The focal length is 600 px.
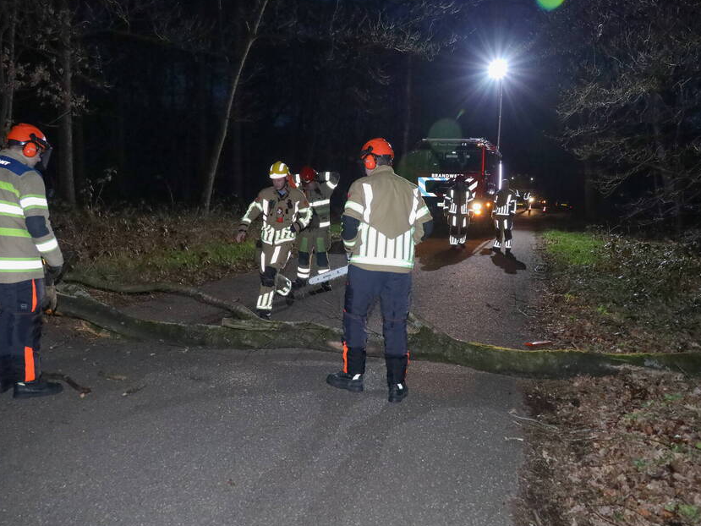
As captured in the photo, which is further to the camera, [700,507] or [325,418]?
[325,418]

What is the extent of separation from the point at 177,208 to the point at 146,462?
1462 centimetres

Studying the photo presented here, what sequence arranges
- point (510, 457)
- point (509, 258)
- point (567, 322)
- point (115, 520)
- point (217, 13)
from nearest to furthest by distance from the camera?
1. point (115, 520)
2. point (510, 457)
3. point (567, 322)
4. point (509, 258)
5. point (217, 13)

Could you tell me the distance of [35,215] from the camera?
14.9 ft

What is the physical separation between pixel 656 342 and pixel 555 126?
31.9m

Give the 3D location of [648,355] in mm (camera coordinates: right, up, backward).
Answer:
(2644, -822, -5353)

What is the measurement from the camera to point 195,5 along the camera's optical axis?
66.3ft

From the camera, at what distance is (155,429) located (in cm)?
417

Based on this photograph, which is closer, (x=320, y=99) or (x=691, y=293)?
(x=691, y=293)

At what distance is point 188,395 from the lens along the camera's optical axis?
476 cm

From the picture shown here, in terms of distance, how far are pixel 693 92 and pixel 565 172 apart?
3672 cm

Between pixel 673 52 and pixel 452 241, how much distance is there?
6411 mm

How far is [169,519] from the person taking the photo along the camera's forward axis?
316 cm

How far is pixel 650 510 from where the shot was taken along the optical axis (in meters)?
3.43

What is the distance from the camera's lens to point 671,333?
7.30 metres

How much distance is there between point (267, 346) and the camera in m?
5.92

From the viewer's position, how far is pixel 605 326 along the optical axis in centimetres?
775

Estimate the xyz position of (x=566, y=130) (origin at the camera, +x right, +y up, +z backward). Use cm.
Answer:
(572, 350, -1593)

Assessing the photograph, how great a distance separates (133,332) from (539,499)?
4.29 m

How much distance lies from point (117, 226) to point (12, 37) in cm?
416

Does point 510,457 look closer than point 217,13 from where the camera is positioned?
Yes

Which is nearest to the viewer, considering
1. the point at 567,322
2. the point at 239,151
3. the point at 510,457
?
the point at 510,457

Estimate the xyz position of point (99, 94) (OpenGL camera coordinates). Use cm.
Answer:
(-1091, 733, -2629)
